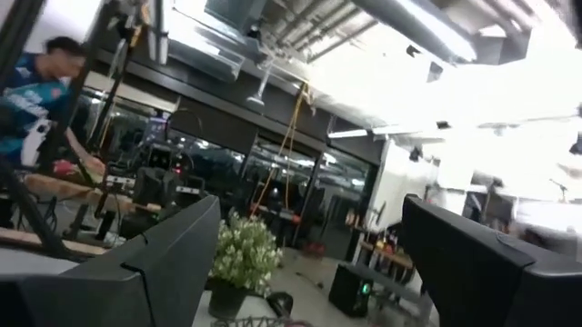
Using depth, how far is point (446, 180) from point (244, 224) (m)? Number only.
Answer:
4.61
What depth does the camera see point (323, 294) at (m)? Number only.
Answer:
3.69
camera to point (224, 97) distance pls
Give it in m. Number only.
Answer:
4.43
